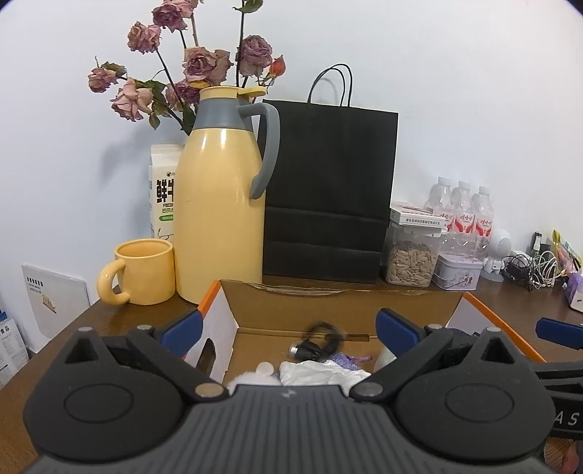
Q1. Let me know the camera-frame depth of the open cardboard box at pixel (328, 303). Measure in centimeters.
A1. The open cardboard box at pixel (328, 303) sits about 31.7 cm away.

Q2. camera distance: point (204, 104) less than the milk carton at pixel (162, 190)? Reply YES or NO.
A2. YES

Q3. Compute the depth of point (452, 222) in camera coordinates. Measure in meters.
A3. I'd estimate 0.547 m.

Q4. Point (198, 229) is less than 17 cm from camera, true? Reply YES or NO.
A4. NO

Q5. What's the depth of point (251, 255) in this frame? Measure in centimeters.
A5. About 39.3 cm from the camera.

